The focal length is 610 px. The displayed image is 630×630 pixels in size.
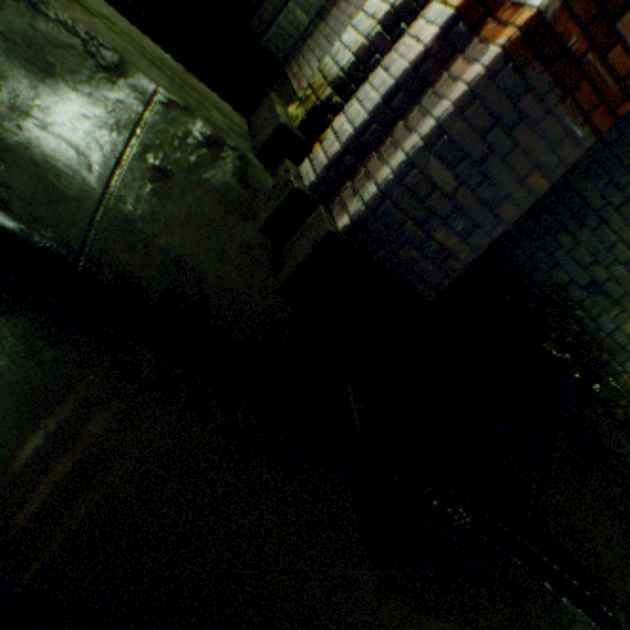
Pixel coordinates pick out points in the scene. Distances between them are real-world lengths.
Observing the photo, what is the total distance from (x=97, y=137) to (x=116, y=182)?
215 millimetres

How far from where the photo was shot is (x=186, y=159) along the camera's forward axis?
2.91 m

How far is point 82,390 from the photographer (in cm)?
179

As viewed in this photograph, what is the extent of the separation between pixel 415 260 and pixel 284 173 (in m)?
0.79

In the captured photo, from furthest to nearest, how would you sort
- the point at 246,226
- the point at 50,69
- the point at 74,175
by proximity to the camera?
the point at 246,226 → the point at 50,69 → the point at 74,175

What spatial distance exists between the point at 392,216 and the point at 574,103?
0.93 metres

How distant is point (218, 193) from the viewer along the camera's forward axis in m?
2.96

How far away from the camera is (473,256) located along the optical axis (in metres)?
3.07

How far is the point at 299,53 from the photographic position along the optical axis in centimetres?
671

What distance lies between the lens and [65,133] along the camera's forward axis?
8.26ft

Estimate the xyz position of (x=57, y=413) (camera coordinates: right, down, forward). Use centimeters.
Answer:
(-69, 27, 166)

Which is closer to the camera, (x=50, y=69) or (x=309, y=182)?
(x=50, y=69)

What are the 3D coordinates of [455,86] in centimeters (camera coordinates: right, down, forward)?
(63, -99, 275)

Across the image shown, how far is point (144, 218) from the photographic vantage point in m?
2.54

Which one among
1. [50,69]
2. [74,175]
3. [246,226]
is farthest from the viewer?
[246,226]

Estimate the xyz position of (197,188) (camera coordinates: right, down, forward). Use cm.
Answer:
(-52, -56, 288)

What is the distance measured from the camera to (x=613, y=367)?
13.6 feet

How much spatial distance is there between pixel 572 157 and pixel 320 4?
16.5 feet

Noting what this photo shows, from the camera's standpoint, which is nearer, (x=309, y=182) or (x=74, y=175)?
(x=74, y=175)

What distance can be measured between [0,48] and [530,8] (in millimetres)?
2085

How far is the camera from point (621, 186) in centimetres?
367

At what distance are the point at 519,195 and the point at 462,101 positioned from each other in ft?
1.82
